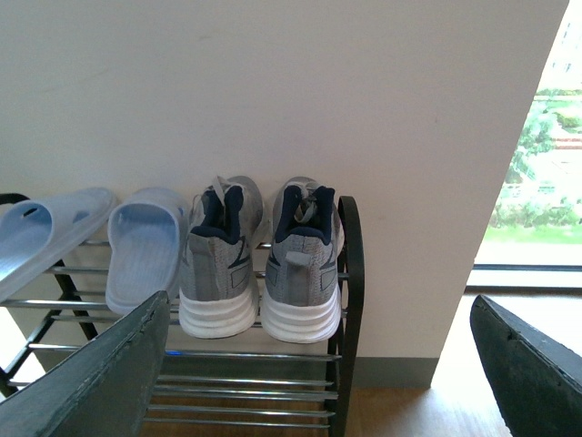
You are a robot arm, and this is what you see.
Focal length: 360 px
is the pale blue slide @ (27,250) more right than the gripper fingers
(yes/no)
no
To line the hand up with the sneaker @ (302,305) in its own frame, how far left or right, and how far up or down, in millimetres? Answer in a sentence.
The gripper should go 1 millimetre to the right and 158 millimetres down.
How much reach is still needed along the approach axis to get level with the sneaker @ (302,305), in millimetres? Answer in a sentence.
The gripper's remaining advance to be level with the sneaker @ (302,305) is 170 millimetres.
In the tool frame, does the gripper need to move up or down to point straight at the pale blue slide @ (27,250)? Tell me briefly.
It's down.
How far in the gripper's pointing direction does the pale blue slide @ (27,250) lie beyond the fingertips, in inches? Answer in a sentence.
The remaining forward travel before the fingers are even with the pale blue slide @ (27,250) is 10.0 inches.
